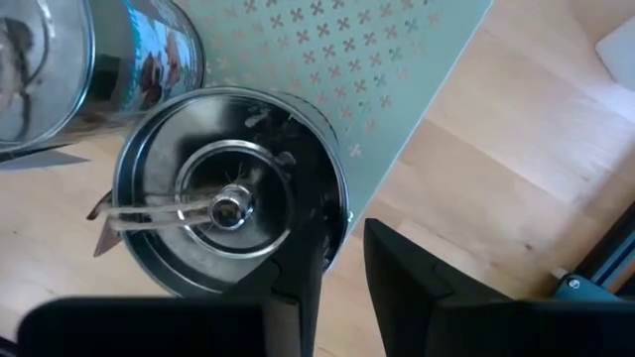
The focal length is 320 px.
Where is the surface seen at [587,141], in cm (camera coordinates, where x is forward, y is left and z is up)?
(31.6, -27.0, 3.5)

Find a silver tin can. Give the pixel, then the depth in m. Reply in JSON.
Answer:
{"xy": [228, 207], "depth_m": 0.105}

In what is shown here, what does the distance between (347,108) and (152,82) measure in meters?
0.099

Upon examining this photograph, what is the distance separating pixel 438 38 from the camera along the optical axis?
0.172 metres

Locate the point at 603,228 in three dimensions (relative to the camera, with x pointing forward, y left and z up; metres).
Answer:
(0.337, -0.304, -0.055)

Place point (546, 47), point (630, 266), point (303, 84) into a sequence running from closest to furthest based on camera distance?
point (303, 84), point (546, 47), point (630, 266)

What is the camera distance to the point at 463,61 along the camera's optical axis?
0.993 feet

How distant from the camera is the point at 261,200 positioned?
0.372 feet

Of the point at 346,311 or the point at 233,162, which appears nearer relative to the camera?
the point at 233,162

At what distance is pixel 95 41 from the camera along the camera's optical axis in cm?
9.9

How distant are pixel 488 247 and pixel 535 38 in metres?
0.212

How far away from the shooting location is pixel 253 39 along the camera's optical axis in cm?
18.1

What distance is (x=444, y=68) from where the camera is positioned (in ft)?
0.577

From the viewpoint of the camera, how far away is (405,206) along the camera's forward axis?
1.108ft

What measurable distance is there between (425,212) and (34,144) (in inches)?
12.44

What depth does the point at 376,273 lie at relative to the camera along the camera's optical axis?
0.091 metres

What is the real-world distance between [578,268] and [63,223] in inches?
22.27

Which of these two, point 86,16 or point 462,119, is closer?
point 86,16
